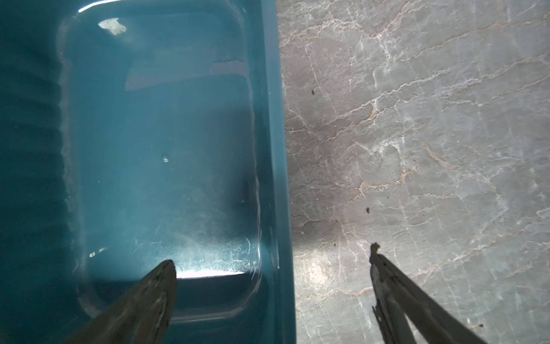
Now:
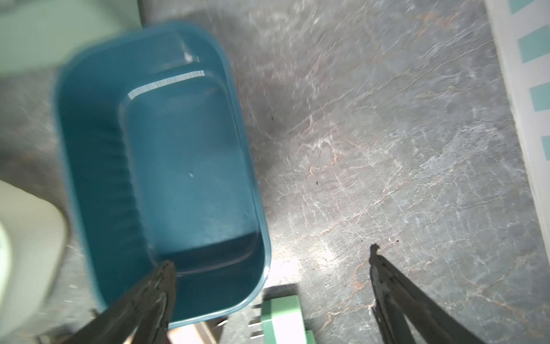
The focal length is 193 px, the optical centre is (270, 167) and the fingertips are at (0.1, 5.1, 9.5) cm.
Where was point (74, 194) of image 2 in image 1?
out of view
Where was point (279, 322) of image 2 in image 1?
out of view
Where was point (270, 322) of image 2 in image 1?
out of view
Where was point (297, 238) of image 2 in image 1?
[322, 292]
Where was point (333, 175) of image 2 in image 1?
[396, 202]
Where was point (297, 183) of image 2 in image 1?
[336, 205]
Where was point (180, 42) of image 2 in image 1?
out of view
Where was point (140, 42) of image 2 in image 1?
out of view
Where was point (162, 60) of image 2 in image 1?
out of view
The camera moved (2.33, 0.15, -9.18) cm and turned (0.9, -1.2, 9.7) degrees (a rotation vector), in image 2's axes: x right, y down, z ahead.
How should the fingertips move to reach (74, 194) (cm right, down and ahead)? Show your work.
In image 1: out of view, so can't triangulate
Depth ≈ 17.7 cm
Right of the camera ≈ -18.1 cm
Down from the camera ≈ 2.3 cm
Offset = (right, down, depth) − fingertips = (-18.1, 2.3, 17.7) − (0.1, 5.1, 9.5) = (-18.2, -2.8, 8.2) cm
Between the fingers? no
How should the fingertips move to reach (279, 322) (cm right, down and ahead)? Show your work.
In image 1: out of view, so can't triangulate
Depth ≈ 20.8 cm
Right of the camera ≈ 0.9 cm
Down from the camera ≈ 15.6 cm
Offset = (right, down, depth) − fingertips = (0.9, 15.6, 20.8) − (0.1, 5.1, 9.5) = (0.8, 10.5, 11.3) cm
Between the fingers? no
